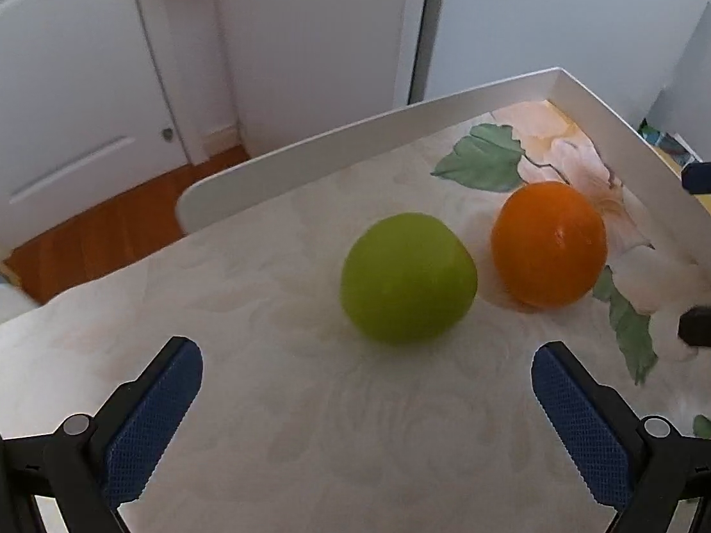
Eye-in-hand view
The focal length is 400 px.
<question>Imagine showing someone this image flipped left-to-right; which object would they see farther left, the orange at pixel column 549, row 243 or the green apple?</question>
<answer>the orange</answer>
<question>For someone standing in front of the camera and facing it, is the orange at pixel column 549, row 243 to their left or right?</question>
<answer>left</answer>
